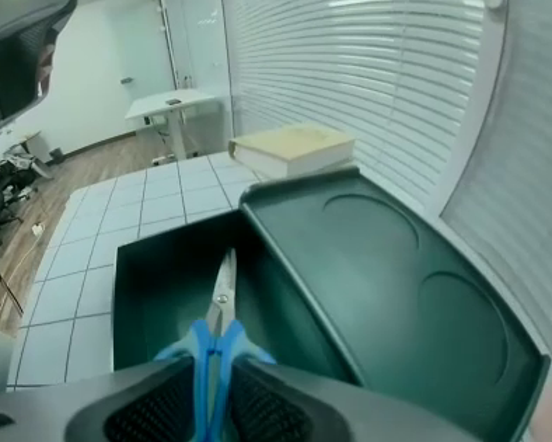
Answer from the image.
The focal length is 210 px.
greater camera distance (the flat beige box at [290, 148], pixel [297, 218]) = flat beige box at [290, 148]
distance camera to pixel [52, 104] (m) = 2.338
Euclidean distance the dark green box at [152, 302] to the flat beige box at [290, 148] (m) = 0.315
